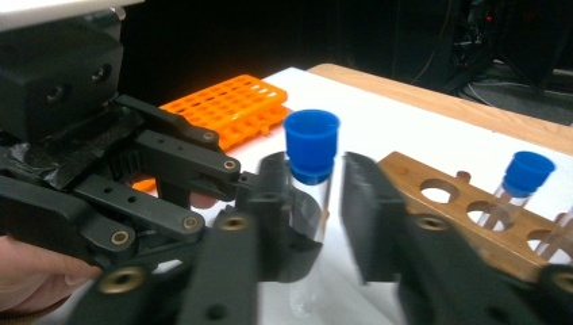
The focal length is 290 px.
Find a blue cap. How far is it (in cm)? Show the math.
Position in the image: (311, 125)
Opposite edges: (311, 110), (311, 183)
Size in the image = 183 − 110 = 73 px
True size ≈ 2.0 cm
Distance = focal length × true size ÷ size in the image = 290 × 2.0 ÷ 73 = 7.9 cm
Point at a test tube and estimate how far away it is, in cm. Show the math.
Position in the image: (530, 169)
Opposite edges: (485, 227), (539, 154)
Size in the image = √((539 − 485)² + (227 − 154)²) = 91 px
True size ≈ 4.6 cm
Distance = focal length × true size ÷ size in the image = 290 × 4.6 ÷ 91 = 14.7 cm
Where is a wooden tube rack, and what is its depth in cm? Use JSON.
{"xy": [502, 247], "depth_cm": 14.8}
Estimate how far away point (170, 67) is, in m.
0.98
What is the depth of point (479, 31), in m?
1.65
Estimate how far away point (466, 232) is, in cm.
16.0
